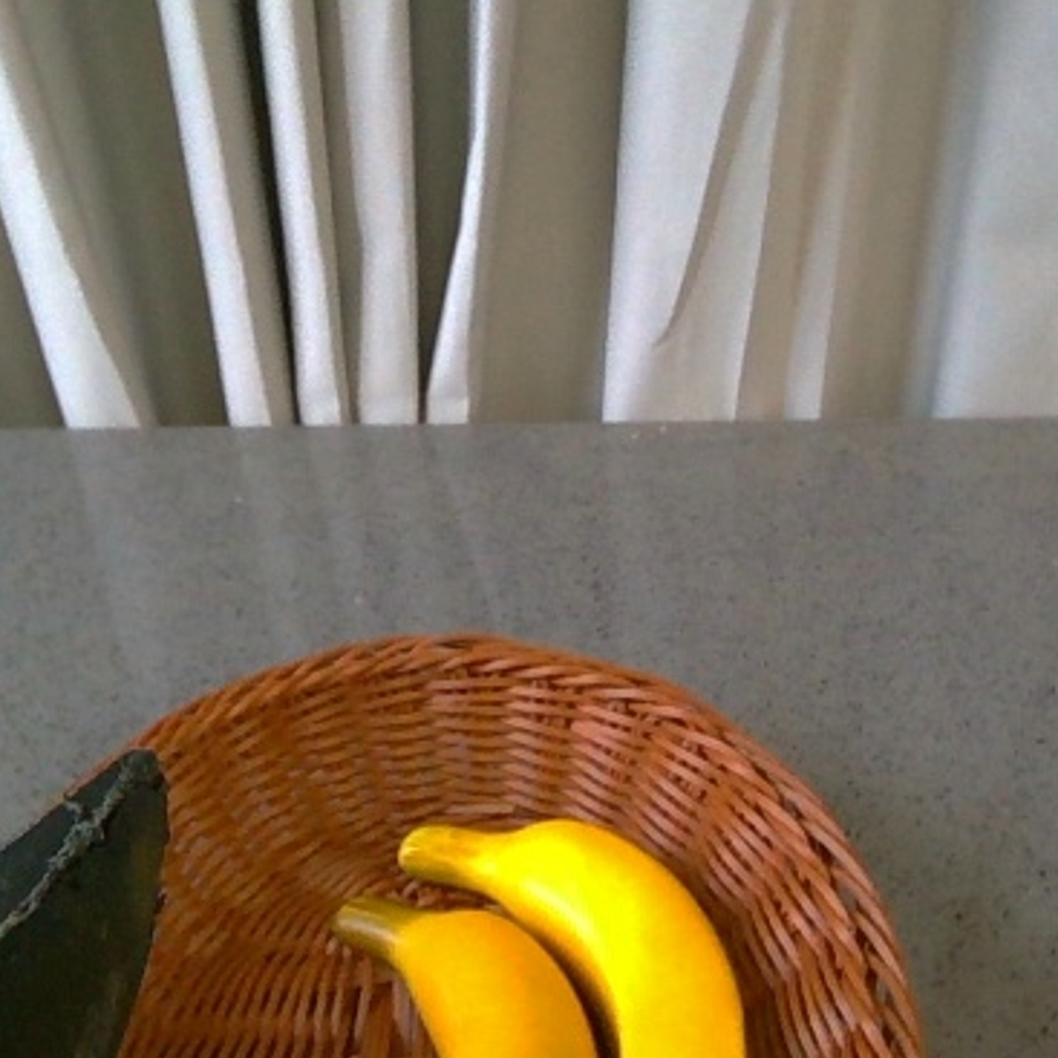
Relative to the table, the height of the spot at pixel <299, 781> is 42 mm.
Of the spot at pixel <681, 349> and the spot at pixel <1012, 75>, the spot at pixel <1012, 75> is higher.
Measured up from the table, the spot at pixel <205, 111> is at 181 mm.
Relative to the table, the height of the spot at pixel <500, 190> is 135 mm.
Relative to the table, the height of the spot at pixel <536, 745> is 44 mm.
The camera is 307 mm above the table.
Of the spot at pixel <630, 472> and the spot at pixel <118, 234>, the spot at pixel <630, 472> is lower.
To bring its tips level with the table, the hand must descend 233 mm.
